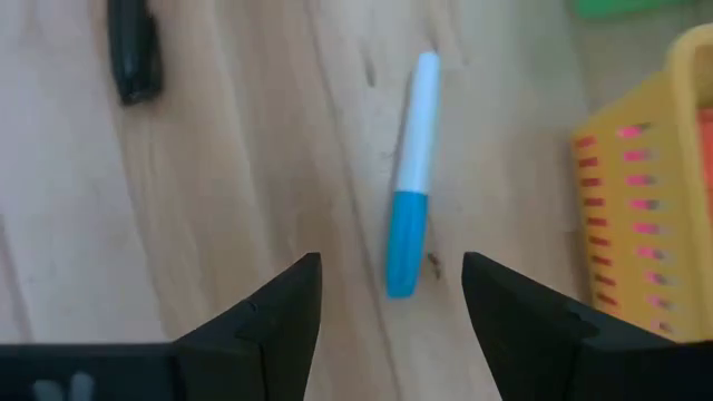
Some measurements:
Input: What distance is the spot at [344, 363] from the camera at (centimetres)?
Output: ~13.3 cm
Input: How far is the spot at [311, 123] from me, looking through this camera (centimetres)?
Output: ~13.2 cm
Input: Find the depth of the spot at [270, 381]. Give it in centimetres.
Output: ~6.3 cm
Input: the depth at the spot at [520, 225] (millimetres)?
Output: ~138 mm
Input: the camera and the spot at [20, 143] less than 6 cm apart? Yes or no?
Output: no
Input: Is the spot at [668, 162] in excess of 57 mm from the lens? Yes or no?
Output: yes
